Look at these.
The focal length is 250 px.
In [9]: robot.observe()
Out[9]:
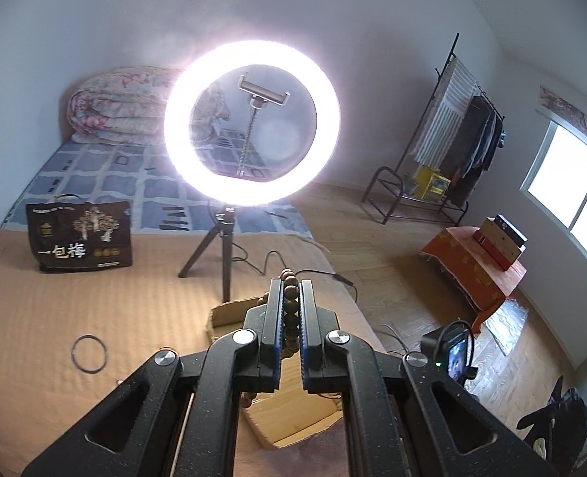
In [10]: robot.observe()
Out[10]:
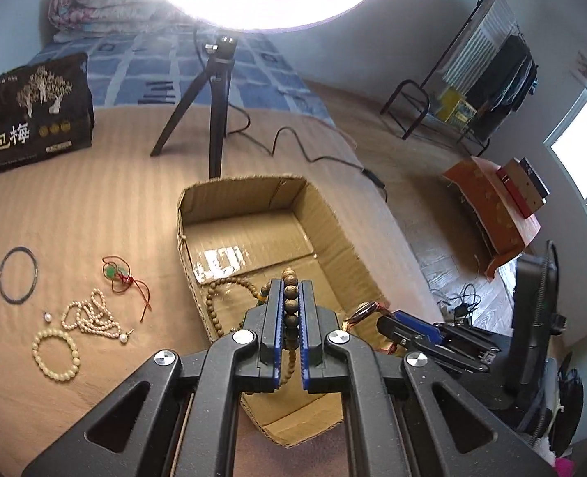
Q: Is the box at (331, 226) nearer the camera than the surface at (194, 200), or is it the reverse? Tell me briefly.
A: The surface at (194, 200) is closest.
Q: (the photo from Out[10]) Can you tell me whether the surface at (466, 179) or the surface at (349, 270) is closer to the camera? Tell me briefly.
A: The surface at (349, 270), I think.
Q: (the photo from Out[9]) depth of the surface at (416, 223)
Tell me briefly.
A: Depth: 221 cm.
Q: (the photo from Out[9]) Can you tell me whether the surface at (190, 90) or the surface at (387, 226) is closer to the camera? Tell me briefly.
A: I'd say the surface at (190, 90).
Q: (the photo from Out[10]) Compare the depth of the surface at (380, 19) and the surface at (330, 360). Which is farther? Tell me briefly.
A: The surface at (380, 19) is the farther one.
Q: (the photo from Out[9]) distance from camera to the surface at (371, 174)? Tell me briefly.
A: Depth: 223 cm.
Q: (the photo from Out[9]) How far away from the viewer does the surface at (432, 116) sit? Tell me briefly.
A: The depth is 153 cm.
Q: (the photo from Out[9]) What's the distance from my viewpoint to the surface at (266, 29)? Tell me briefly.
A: Roughly 109 cm.
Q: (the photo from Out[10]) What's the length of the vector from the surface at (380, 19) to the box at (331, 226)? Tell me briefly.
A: roughly 178 cm
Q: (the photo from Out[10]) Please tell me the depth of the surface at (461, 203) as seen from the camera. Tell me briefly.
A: 139 cm.
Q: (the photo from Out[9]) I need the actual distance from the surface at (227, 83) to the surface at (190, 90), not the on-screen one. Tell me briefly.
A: roughly 122 cm
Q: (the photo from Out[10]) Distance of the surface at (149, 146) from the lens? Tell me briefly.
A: Looks like 33 cm.
